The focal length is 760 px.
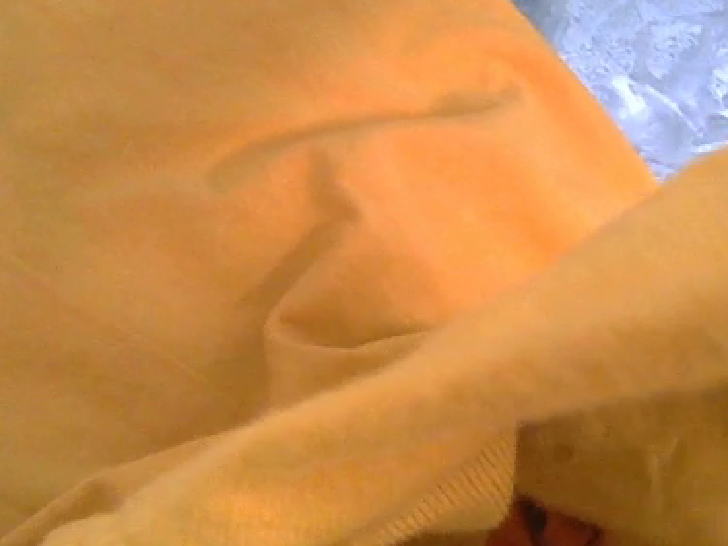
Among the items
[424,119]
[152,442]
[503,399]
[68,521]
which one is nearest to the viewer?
[503,399]

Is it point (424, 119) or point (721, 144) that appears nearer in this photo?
point (424, 119)

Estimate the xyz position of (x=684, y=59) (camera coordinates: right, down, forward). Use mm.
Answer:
(134, -90, 304)

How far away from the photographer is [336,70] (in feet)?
0.794

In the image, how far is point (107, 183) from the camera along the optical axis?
20.2 centimetres

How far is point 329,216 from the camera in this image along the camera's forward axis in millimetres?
206

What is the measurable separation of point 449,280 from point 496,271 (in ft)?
0.055

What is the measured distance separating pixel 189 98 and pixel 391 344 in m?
0.095

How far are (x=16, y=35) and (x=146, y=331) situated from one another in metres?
0.090

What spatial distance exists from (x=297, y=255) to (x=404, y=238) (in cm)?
2.9

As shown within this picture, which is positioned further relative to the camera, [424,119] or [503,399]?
[424,119]

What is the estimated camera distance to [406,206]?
0.213m

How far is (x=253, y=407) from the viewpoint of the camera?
7.37 inches

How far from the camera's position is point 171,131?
8.44 inches

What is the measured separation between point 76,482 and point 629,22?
0.260 m

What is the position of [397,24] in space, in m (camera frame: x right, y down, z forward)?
(0.011, -0.084, 0.257)

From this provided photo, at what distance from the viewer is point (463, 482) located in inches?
2.47

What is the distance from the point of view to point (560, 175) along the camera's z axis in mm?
237

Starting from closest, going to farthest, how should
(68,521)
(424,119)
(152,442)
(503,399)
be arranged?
(503,399) → (68,521) → (152,442) → (424,119)

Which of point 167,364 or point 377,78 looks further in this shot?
point 377,78

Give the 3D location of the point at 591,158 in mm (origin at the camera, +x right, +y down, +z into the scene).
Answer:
(78, -39, 254)

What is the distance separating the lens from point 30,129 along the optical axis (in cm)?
20.2
